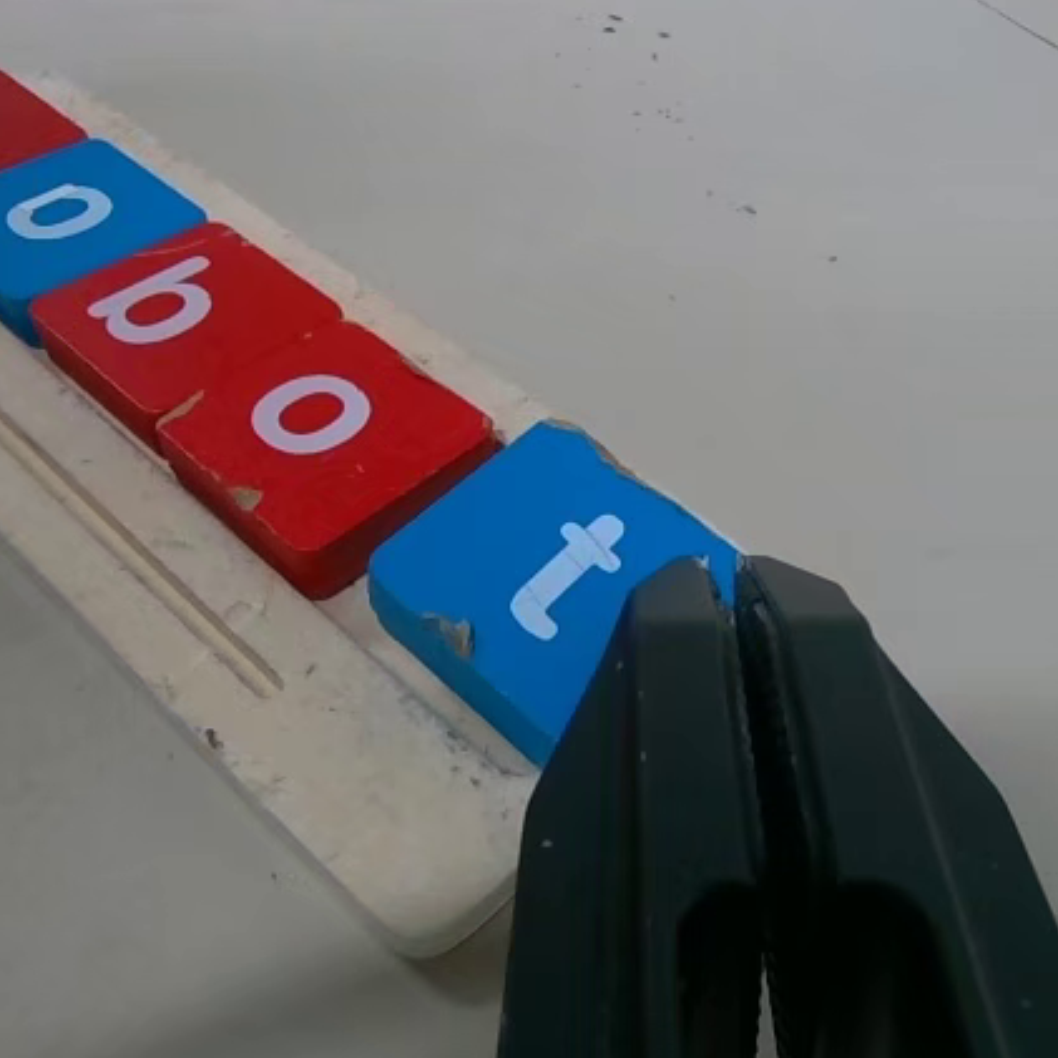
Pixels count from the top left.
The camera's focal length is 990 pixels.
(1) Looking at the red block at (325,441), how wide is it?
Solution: 1.2 inches
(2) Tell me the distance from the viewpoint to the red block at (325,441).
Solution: 4.8 inches
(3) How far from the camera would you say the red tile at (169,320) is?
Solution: 5.3 inches
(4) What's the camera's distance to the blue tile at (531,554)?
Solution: 4.3 inches
